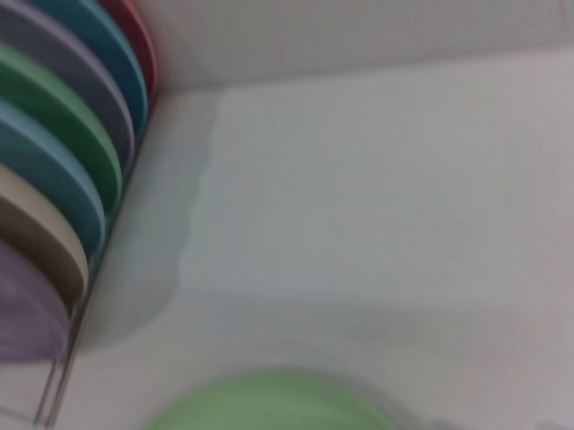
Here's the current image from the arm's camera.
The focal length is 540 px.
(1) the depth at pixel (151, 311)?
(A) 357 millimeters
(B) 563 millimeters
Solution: A
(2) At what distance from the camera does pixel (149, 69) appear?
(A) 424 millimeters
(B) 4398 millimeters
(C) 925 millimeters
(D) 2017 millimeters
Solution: A
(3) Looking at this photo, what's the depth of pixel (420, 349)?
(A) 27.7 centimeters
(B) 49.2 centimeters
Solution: A
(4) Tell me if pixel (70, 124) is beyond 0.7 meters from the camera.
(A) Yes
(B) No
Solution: B
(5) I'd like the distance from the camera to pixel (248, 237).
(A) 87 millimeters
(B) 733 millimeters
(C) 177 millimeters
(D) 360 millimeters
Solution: D
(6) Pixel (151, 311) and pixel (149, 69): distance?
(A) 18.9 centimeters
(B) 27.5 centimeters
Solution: A
